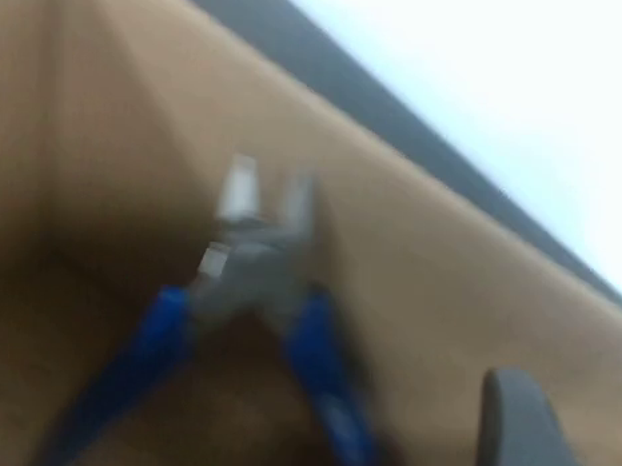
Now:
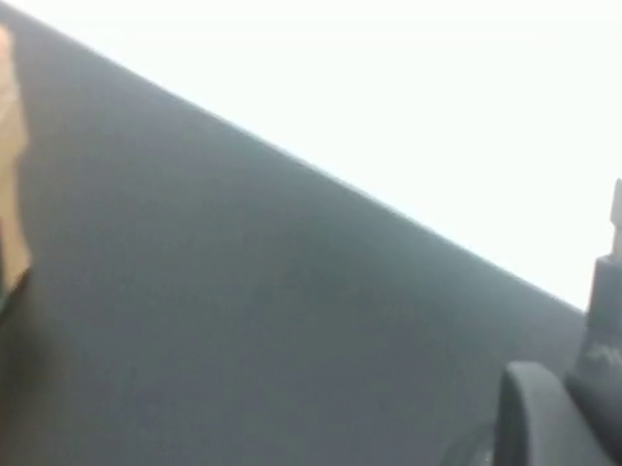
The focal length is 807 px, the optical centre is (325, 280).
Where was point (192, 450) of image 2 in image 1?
out of view
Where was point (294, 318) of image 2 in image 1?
out of view
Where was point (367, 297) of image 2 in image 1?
out of view
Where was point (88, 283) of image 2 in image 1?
out of view
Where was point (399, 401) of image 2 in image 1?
out of view
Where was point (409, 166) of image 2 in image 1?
out of view
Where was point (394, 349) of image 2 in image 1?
out of view
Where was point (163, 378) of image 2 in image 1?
out of view
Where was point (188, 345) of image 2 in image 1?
out of view
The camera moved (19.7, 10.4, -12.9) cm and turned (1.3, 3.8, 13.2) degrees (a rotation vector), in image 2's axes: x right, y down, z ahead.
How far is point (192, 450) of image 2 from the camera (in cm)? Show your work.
Match in image 1: out of view, so can't triangulate
Depth by eye: about 35.8 cm
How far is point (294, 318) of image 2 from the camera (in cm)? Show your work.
Match in image 1: out of view, so can't triangulate
Depth by eye: about 41.5 cm
